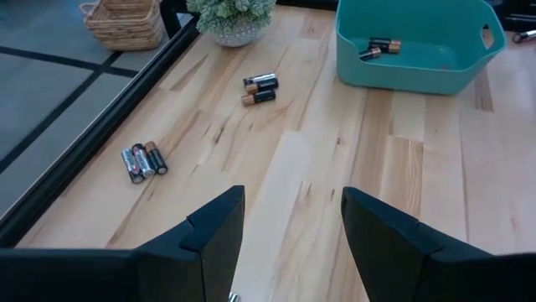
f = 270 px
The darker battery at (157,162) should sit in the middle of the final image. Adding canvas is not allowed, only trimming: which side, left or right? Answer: Right
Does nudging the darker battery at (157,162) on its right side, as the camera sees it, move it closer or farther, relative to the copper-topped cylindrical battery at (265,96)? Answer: Farther
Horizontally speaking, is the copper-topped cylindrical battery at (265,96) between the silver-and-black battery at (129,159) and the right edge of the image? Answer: Yes
